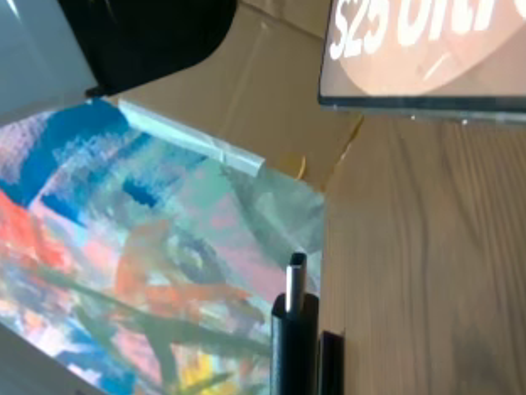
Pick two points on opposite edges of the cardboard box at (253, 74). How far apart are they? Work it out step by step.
Physical span ≈ 19.1 cm
Edge pixels: (225, 141), (278, 20)
Span in pixels = √((278 - 225)² + (141 - 20)²) = 132 px
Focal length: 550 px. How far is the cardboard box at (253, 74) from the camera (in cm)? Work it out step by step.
Depth = focal length × physical span / span in pixels = 550 × 19.1 / 132 = 79.6 cm
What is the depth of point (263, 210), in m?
0.920
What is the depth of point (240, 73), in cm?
76.3
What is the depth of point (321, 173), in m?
0.856
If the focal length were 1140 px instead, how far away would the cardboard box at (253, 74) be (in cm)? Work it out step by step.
Depth = focal length × physical span / span in pixels = 1140 × 19.1 / 132 = 165.0 cm
